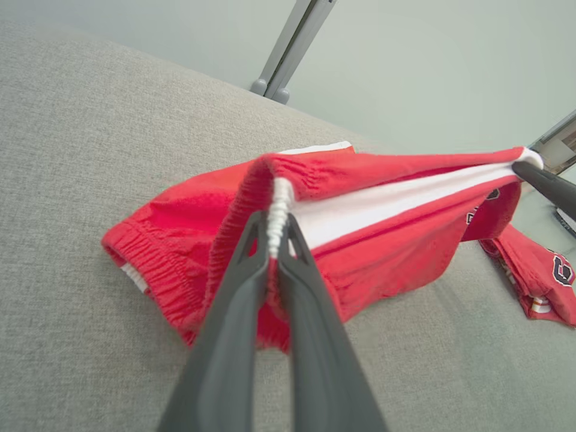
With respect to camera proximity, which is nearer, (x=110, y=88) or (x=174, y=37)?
(x=110, y=88)

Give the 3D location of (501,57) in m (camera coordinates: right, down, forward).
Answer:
(0.607, -0.453, 0.846)

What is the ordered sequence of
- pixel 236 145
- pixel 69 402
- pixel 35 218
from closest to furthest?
1. pixel 69 402
2. pixel 35 218
3. pixel 236 145

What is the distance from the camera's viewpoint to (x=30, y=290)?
13.5 cm

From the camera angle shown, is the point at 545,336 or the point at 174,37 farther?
the point at 174,37

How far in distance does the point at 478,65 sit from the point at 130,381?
3.542ft

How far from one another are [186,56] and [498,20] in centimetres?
80.0

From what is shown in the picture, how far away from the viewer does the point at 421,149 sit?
3.548 feet

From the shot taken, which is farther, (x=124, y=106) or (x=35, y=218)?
(x=124, y=106)

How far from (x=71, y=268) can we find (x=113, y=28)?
66.3cm

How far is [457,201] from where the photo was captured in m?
0.183

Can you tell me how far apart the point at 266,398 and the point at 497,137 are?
1.284 metres

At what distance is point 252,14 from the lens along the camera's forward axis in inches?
24.75

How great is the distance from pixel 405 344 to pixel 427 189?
0.490 feet

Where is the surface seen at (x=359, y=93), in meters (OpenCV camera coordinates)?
(0.207, -0.354, 0.850)

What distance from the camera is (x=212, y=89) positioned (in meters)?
0.344

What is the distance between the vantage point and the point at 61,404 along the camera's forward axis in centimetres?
12.2

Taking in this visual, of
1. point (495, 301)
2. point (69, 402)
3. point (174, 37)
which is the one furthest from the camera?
point (174, 37)

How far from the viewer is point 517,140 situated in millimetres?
1140

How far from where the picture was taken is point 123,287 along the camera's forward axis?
16.0 cm

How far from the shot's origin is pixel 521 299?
1.366ft

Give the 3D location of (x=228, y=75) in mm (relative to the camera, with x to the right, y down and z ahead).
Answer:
(-150, -360, 724)
